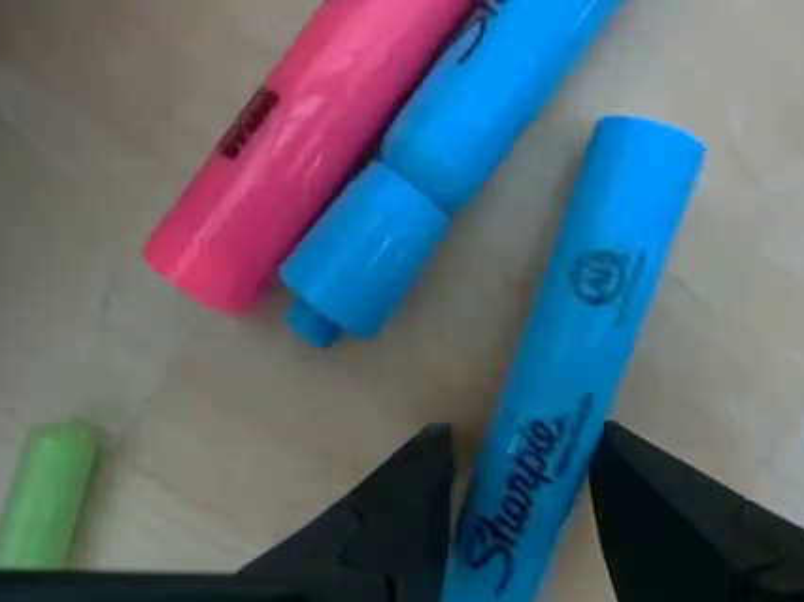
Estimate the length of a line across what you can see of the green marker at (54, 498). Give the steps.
Real span ≈ 1.2 cm
Endpoints: (13, 485), (81, 507)
Apparent span = √((81 − 13)² + (507 − 485)²) = 71 px
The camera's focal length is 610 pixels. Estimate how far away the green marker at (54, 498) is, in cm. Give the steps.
Depth = focal length × real span ÷ apparent span = 610 × 1.2 ÷ 71 = 10.3 cm
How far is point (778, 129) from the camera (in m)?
0.108
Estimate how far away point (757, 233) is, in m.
0.110
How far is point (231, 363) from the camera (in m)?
0.107
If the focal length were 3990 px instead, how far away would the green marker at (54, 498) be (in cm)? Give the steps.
Depth = focal length × real span ÷ apparent span = 3990 × 1.2 ÷ 71 = 67.4 cm
